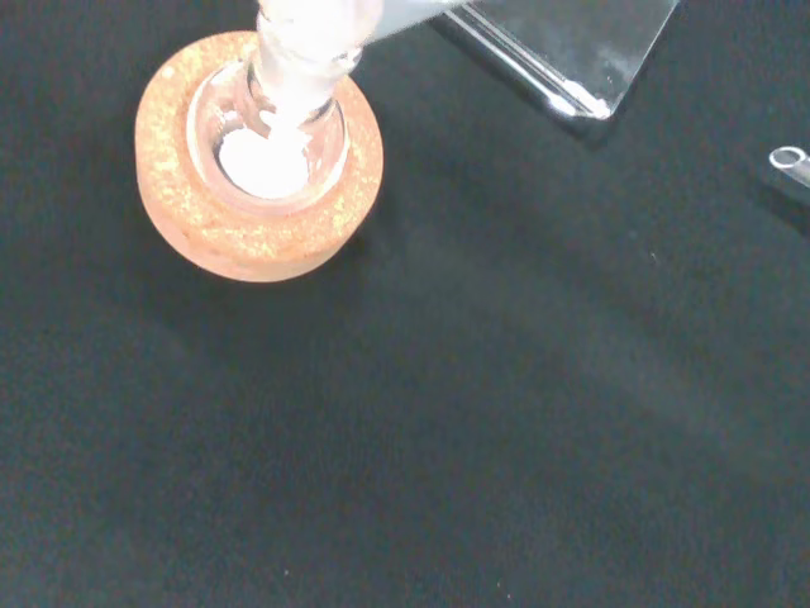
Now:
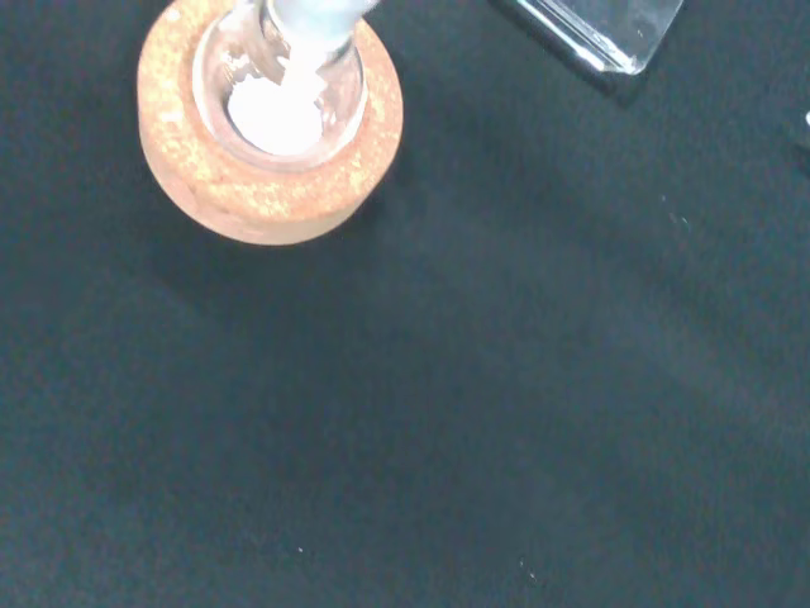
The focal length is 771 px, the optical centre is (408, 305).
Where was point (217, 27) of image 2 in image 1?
[209, 83]
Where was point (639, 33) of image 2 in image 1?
[609, 80]
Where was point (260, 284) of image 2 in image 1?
[249, 319]
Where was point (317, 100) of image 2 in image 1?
[303, 149]
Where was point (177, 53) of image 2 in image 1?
[172, 108]
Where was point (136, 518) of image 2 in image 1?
[130, 542]
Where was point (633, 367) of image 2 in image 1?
[605, 396]
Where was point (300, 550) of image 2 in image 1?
[286, 572]
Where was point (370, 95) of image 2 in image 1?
[352, 144]
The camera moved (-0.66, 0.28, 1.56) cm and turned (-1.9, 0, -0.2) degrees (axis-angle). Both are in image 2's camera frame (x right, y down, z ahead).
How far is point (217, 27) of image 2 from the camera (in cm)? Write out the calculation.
Match in image 1: (209, 83)
Lens distortion: small
With the camera's turn undone = (209, 83) rotated by (1.9, 0, 0.2) degrees = (208, 54)
Shift in y = 54 - 27 = 27 px
Pixels from centre = 54 - 305 = -251 px
Depth = (focal length * move down - pixels from centre * move ahead) / shift = (771 * 0.28 - (-251) * 1.56) / 27 = (215.88 - (-391.56)) / 27 = 607.44 / 27 = 22.5 cm
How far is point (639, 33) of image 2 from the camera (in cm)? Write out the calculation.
Match in image 1: (609, 80)
Lens distortion: small
With the camera's turn undone = (609, 80) rotated by (1.9, 0, 0.2) degrees = (612, 53)
Shift in x = 612 - 639 = -27 px
Pixels from centre = 612 - 408 = 204 px
Depth = (focal length * move right - pixels from centre * move ahead) / shift = (771 * (-0.66) - 204 * 1.56) / (-27) = (-508.86 - 318.24) / (-27) = -827.1 / (-27) = 30.6 cm
